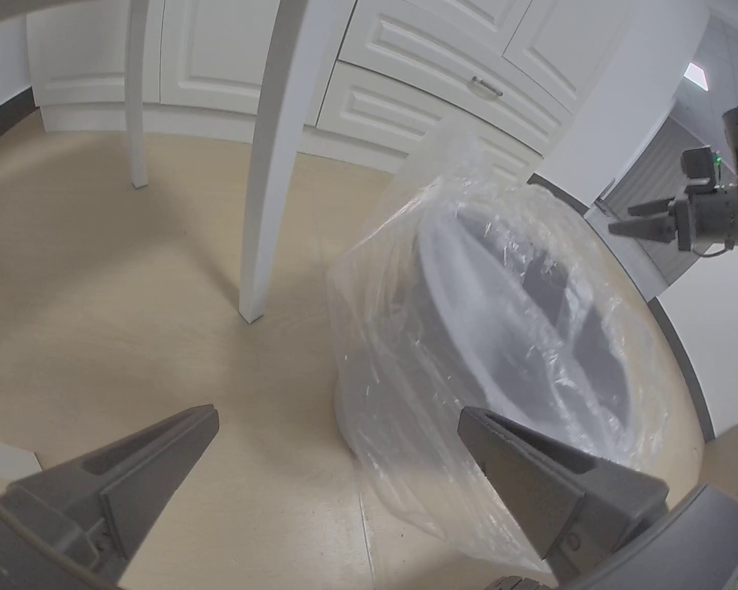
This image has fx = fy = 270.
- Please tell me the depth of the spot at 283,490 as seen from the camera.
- 23.4cm
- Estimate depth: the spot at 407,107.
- 60.3cm
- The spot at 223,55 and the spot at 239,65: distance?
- 4.3cm
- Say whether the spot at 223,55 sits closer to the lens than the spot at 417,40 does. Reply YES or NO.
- YES
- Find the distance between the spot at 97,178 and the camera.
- 33.6cm
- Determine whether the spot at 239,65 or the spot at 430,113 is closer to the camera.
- the spot at 239,65
